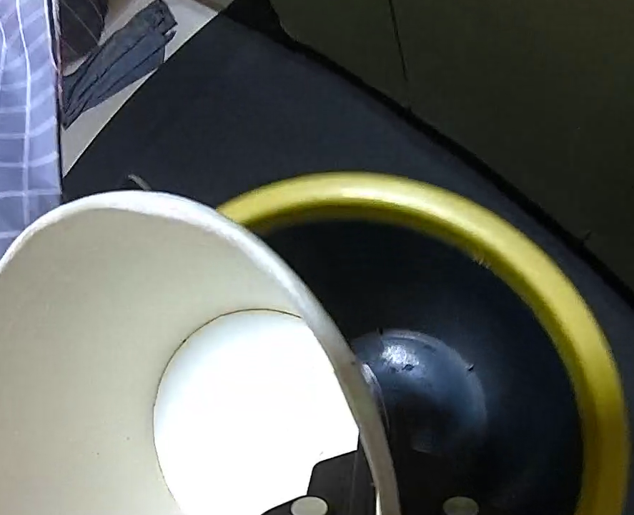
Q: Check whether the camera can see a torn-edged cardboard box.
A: no
